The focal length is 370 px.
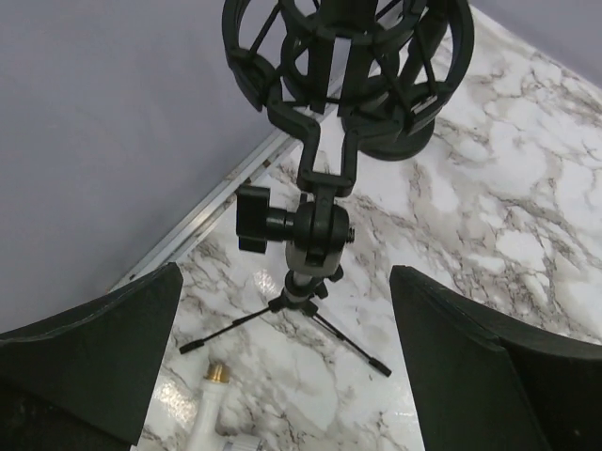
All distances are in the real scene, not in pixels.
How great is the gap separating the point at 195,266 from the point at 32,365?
0.321 meters

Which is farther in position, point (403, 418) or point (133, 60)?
point (403, 418)

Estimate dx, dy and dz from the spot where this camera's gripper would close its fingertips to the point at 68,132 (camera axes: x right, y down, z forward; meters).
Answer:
(-0.134, -0.077, 0.068)

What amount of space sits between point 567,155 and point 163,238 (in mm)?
482

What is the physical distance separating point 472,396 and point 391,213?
1.100 ft

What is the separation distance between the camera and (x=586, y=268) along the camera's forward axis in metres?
0.400

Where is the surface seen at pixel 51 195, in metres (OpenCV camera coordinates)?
(-0.166, -0.022, 0.240)

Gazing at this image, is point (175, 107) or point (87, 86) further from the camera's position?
point (175, 107)

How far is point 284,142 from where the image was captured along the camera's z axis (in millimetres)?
430

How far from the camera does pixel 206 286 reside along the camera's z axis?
14.72 inches

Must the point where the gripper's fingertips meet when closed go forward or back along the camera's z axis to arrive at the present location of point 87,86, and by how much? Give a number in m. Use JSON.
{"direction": "forward", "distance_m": 0.058}

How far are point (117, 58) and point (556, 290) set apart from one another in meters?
0.451

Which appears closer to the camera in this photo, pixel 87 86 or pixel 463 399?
pixel 463 399

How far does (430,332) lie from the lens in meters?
0.105

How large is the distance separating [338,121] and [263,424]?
0.332m

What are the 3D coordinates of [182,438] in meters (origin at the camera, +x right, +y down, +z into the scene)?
(-0.110, 0.190, 0.332)

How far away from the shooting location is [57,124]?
0.208m

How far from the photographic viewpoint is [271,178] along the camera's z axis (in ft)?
1.352

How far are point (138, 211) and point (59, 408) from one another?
286 mm

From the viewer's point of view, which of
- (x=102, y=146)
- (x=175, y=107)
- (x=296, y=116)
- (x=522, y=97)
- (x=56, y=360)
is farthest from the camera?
(x=522, y=97)

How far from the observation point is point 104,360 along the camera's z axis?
89 millimetres

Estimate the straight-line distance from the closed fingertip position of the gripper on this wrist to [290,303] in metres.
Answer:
0.166

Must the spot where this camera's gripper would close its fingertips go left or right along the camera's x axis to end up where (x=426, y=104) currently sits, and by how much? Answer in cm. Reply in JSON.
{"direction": "right", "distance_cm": 5.0}

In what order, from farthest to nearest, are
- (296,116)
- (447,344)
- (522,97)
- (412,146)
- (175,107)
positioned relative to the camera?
(522,97)
(412,146)
(175,107)
(296,116)
(447,344)

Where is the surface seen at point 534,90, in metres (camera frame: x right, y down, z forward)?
(0.295, -0.178, 0.465)

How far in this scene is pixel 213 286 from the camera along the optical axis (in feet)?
1.228

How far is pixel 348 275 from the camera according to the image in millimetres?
384
